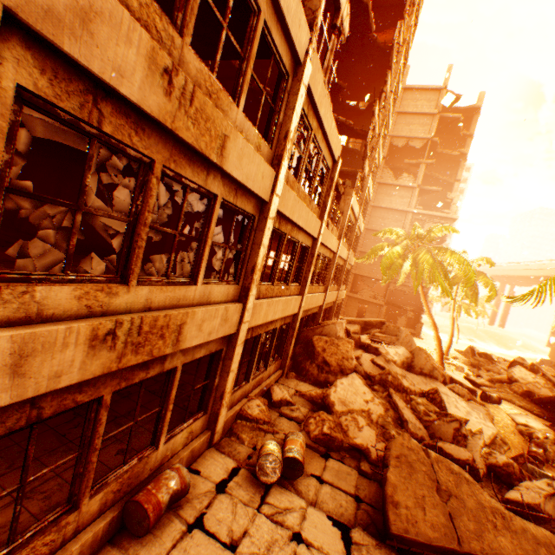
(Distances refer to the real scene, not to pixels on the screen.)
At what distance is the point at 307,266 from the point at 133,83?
28.6ft

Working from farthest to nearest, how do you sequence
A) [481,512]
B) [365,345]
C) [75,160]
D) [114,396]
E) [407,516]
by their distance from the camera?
[365,345] → [75,160] → [114,396] → [481,512] → [407,516]

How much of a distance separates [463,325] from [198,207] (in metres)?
77.6

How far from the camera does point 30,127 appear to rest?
5945 mm

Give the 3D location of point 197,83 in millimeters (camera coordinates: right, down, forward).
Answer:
(-1051, -2540, 3637)

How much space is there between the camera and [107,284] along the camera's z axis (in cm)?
322

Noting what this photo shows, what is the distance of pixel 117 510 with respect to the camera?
4164 millimetres

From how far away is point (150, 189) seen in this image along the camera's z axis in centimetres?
339

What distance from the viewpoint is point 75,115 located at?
247cm

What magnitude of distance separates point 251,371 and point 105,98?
23.9ft

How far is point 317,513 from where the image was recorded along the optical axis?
17.8 ft

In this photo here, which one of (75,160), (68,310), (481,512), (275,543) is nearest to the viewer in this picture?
(68,310)

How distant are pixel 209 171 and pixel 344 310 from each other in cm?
3597

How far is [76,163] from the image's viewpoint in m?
9.01

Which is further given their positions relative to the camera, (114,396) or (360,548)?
(114,396)

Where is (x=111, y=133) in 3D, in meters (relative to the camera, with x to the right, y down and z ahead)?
(-1.67, -1.45, 2.79)

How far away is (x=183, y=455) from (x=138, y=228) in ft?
15.3

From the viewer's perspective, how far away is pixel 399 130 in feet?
120

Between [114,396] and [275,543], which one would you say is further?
[114,396]

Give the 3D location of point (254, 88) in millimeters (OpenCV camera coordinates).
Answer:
(-1080, -8862, 13039)

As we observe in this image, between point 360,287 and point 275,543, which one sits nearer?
point 275,543

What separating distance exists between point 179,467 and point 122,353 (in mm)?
2794

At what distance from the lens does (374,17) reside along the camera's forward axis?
20922 millimetres
